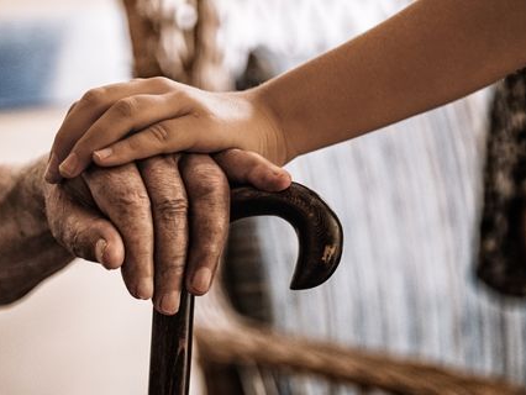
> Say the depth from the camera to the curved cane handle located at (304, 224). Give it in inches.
Measured from the camera, the curved cane handle located at (304, 224) is 27.0 inches away.
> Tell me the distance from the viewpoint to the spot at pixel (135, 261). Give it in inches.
The distance between the lens and the spot at pixel (135, 261) is 27.6 inches.
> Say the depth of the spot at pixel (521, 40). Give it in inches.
The image puts the spot at pixel (521, 40) at a depth of 32.1 inches.
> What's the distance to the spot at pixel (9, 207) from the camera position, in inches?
The spot at pixel (9, 207) has a depth from the camera of 35.7 inches.
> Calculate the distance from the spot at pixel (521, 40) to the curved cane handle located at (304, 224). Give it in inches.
The estimated distance from the curved cane handle located at (304, 224) to the spot at pixel (521, 40) is 8.5 inches.
